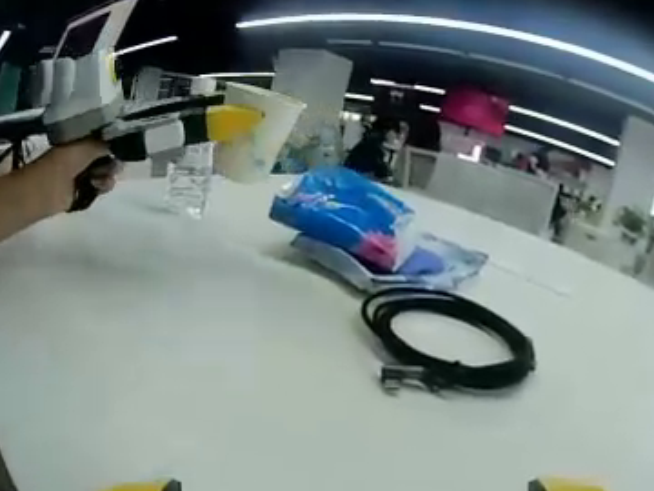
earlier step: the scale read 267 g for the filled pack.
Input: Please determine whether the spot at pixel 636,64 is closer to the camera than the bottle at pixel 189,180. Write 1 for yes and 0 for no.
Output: 0
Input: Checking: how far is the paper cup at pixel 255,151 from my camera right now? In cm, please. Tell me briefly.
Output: Roughly 35.5 centimetres.
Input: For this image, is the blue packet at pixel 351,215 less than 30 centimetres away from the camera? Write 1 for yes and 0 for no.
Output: 0
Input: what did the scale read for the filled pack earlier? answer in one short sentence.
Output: the scale read 267 g.
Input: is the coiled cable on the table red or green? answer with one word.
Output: black
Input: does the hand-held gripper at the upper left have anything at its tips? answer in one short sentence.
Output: yes, it seems to be holding a pale cup at its yellow tips.
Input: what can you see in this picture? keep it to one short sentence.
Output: there's a coiled cable, some plastic packs, a clear bottle, a cup and a hand-held gripper around a table in an office-like room.
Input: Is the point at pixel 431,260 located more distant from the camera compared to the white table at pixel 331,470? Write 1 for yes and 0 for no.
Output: 1
